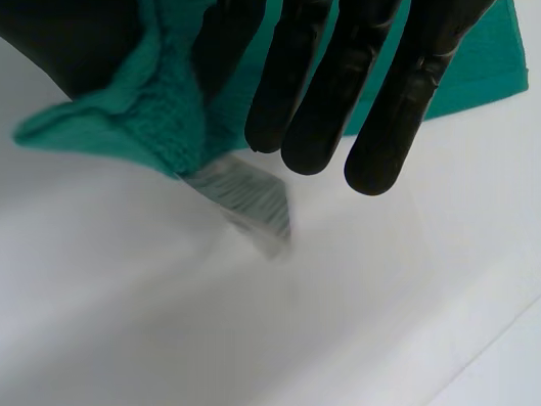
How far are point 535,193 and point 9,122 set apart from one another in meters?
0.389

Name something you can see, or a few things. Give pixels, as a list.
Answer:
- white care label (248, 198)

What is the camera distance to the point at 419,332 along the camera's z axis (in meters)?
0.299

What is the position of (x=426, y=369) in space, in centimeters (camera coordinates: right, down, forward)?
(11.4, 12.2, 30.5)

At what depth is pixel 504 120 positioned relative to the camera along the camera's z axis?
0.333 m

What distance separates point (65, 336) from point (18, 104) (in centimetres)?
11.6

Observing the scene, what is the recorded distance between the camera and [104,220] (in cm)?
19.9

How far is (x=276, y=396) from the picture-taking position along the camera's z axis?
0.821 ft

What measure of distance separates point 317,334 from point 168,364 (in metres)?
0.095

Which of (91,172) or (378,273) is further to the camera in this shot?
(378,273)

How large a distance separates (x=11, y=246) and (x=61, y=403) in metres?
0.083

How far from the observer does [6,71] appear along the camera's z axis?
177 millimetres

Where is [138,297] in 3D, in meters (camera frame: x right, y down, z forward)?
(-0.069, 0.049, 0.209)

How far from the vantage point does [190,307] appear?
0.221 metres

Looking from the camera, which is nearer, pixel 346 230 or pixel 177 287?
pixel 177 287

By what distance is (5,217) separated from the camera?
18.2 centimetres

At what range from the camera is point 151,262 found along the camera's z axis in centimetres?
21.0

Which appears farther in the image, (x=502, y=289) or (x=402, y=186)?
(x=502, y=289)
